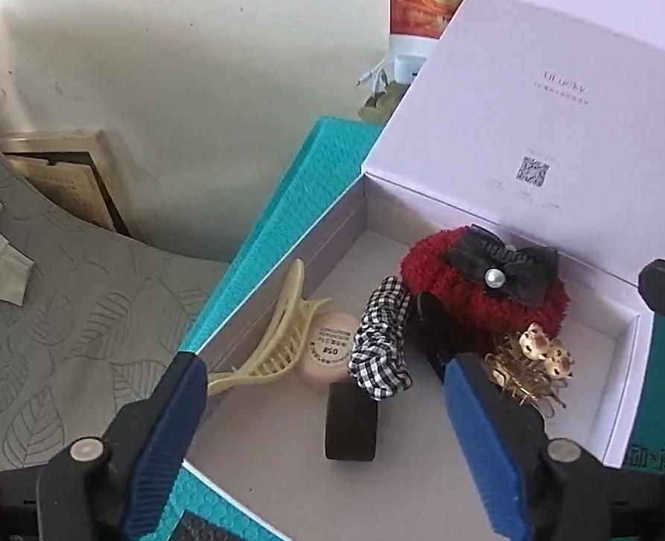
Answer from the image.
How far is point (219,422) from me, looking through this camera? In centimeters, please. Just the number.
31
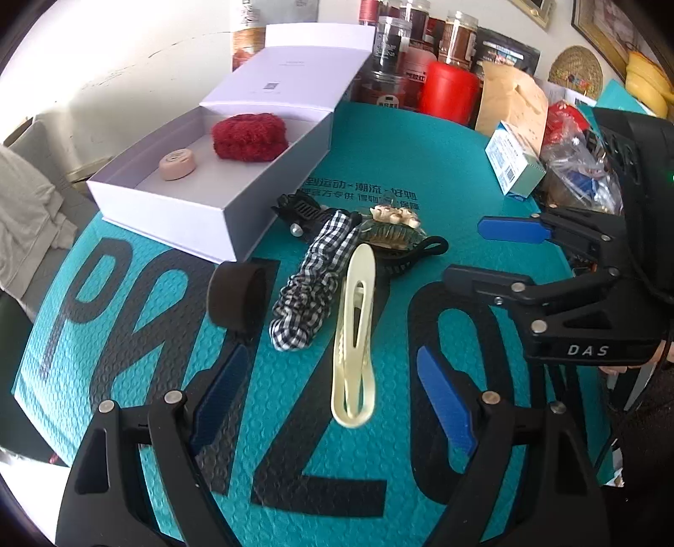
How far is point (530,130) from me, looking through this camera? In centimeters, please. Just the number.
30
